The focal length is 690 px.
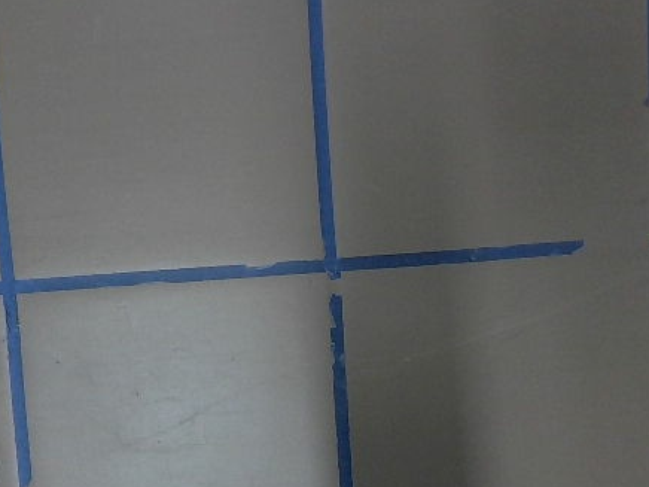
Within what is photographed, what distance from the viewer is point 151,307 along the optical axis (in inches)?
19.88

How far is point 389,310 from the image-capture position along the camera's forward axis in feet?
1.690

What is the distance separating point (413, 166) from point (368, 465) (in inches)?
8.89

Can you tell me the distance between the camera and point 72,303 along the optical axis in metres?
0.502

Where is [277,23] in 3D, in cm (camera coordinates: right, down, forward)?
(-3.4, -15.9, 50.8)

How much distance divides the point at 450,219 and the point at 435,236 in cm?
1.6

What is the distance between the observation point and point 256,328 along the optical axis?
0.510 metres

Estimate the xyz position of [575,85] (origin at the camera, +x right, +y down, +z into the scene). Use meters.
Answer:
(0.182, -0.114, 0.521)

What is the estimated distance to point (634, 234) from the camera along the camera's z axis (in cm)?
52.5

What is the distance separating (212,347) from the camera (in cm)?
50.8

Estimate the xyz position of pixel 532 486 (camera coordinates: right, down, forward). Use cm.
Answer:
(15.7, 18.3, 52.2)

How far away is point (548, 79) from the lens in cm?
52.0

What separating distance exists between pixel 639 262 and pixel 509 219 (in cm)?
10.1

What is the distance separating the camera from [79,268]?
1.646 feet

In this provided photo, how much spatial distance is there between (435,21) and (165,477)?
391mm

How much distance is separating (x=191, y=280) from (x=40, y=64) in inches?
7.52

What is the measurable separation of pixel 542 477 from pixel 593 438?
0.156 feet

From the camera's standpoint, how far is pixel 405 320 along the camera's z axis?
1.692ft
